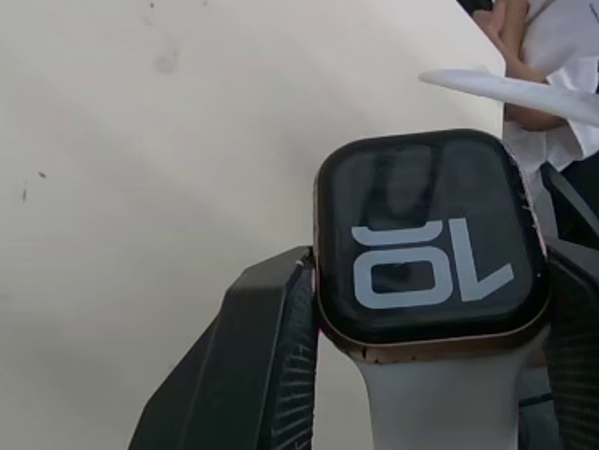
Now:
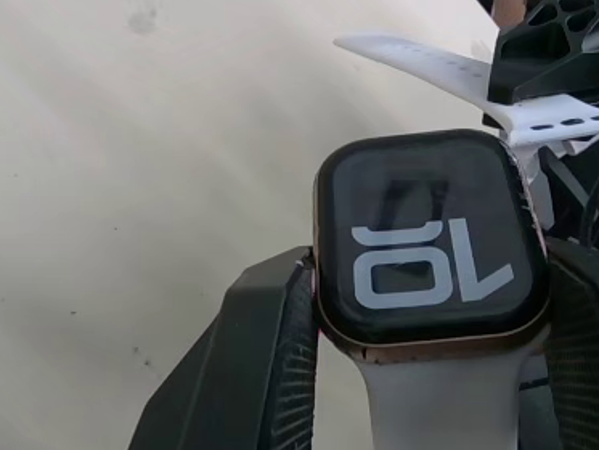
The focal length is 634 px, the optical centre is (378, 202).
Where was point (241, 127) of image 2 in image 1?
[259, 158]
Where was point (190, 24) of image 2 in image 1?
[209, 63]
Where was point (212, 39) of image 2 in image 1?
[230, 75]
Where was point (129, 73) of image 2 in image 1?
[155, 111]
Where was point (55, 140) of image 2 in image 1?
[92, 177]
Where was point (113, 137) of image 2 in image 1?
[143, 172]
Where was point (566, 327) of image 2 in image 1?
on the gripper
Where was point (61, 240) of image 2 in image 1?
[101, 269]
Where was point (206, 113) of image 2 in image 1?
[226, 146]
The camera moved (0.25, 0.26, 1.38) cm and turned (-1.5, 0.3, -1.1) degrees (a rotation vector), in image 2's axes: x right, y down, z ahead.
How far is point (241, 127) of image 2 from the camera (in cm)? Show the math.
Match in image 1: (259, 158)
Lens distortion: small
With the camera's turn undone = (259, 158) rotated by (1.5, -0.3, 1.1) degrees = (256, 139)
Shift in x = 256 - 241 = 15 px
Pixels from centre = 256 - 378 = -122 px
Depth = (focal length * move right - pixels from centre * move ahead) / shift = (634 * 0.25 - (-122) * 1.38) / 15 = (158.5 - (-168.36)) / 15 = 326.86 / 15 = 21.8 cm
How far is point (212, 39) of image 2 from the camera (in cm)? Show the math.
Match in image 1: (230, 75)
Lens distortion: small
With the camera's turn undone = (230, 75) rotated by (1.5, -0.3, 1.1) degrees = (228, 55)
Shift in x = 228 - 212 = 16 px
Pixels from centre = 228 - 378 = -150 px
Depth = (focal length * move right - pixels from centre * move ahead) / shift = (634 * 0.25 - (-150) * 1.38) / 16 = (158.5 - (-207)) / 16 = 365.5 / 16 = 22.8 cm
